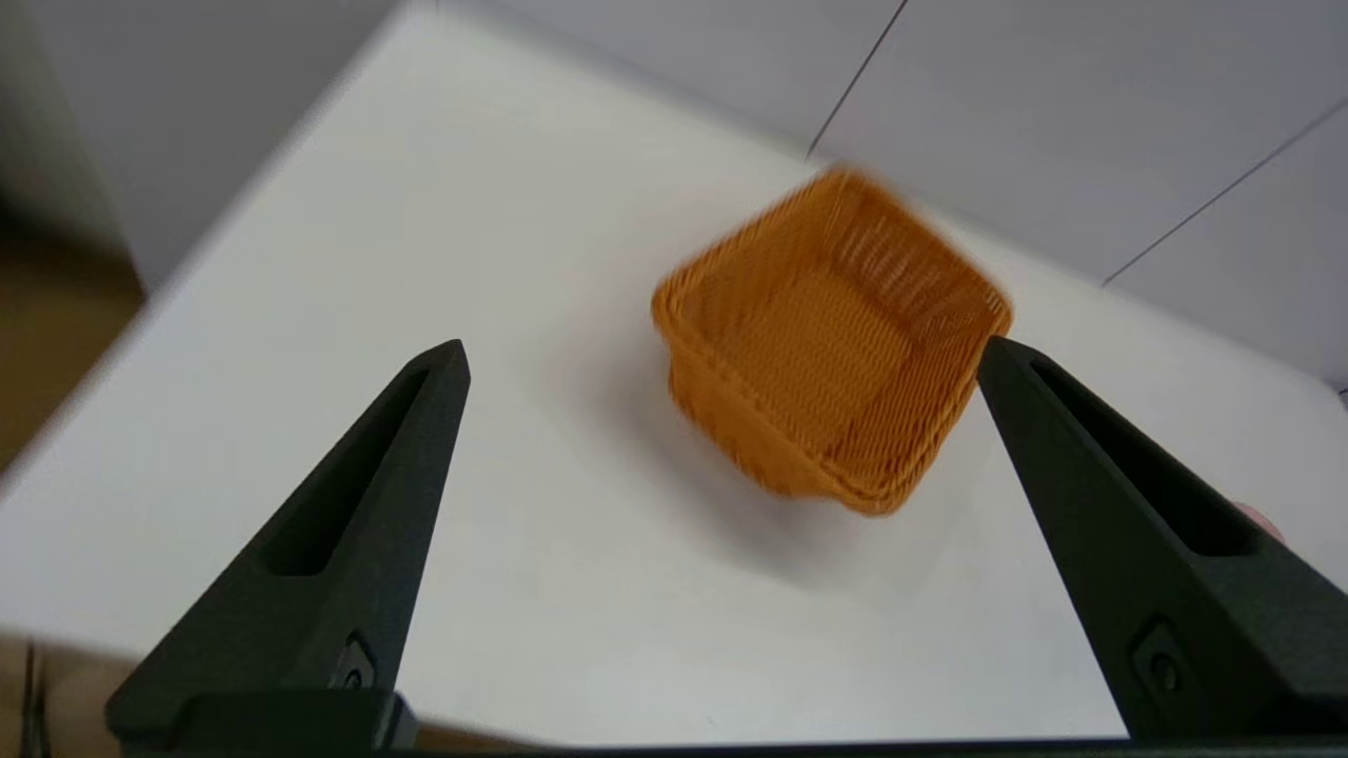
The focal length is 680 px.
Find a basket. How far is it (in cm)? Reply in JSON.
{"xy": [833, 336], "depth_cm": 55.8}
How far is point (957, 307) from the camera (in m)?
0.551
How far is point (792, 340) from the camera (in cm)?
53.7
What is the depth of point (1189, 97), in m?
0.610
